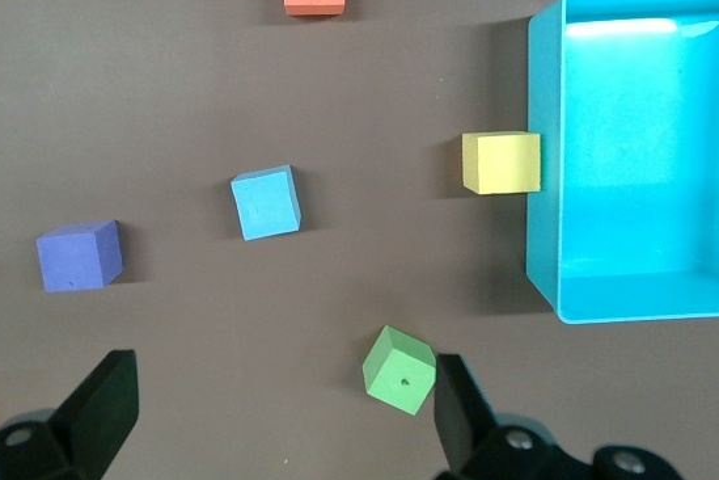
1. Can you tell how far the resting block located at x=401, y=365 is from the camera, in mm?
Approximately 545 mm.
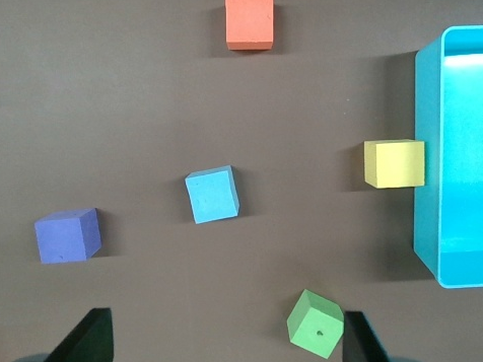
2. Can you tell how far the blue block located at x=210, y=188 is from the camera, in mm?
Approximately 518 mm.
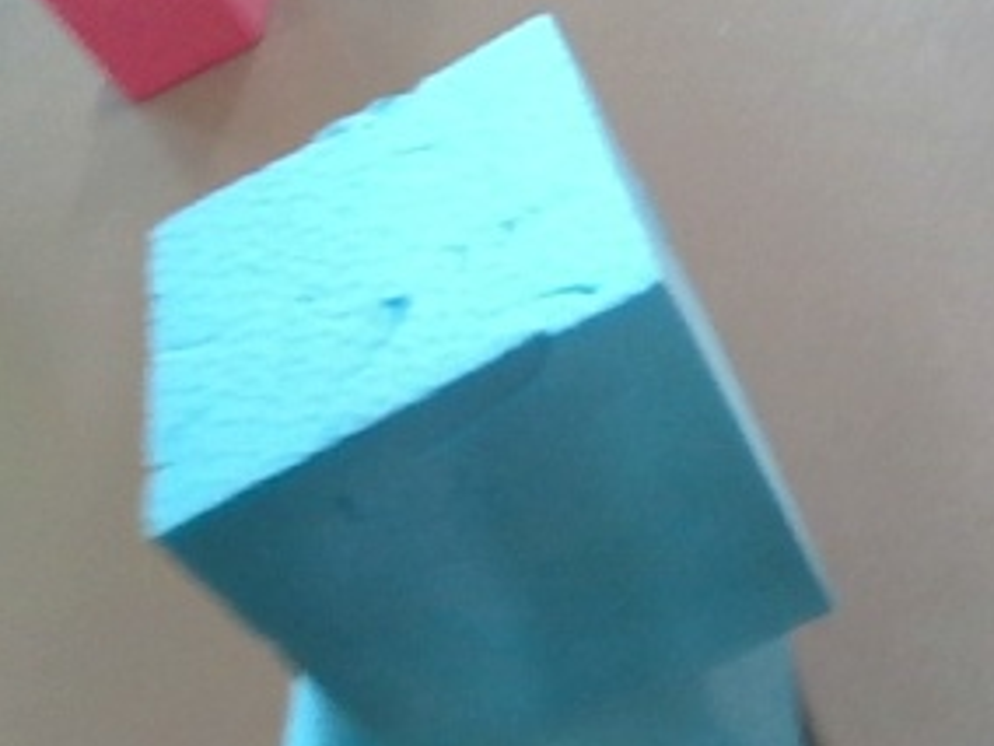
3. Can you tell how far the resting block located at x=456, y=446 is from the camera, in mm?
Approximately 137 mm.
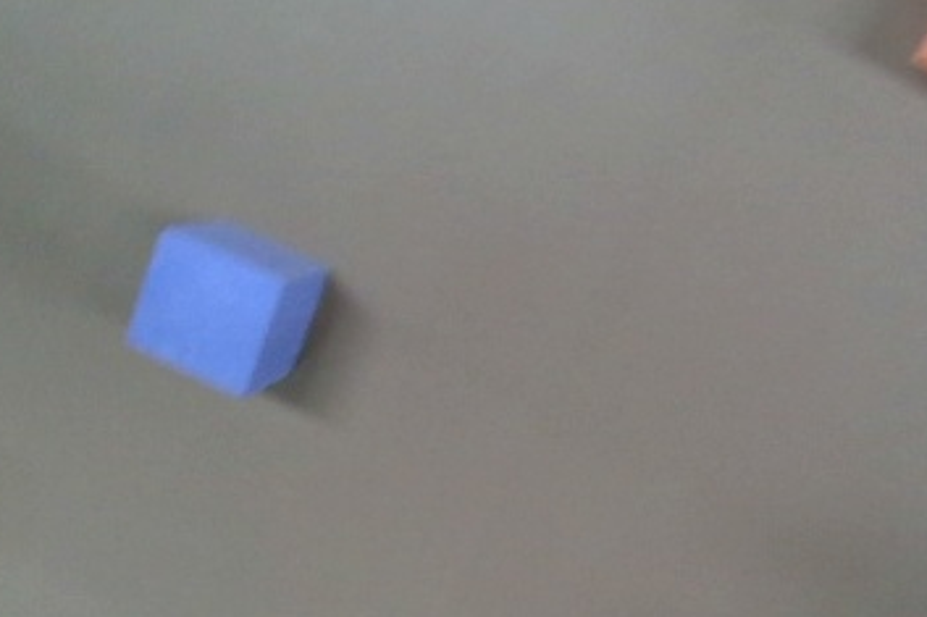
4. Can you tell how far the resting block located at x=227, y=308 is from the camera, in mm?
Approximately 467 mm.
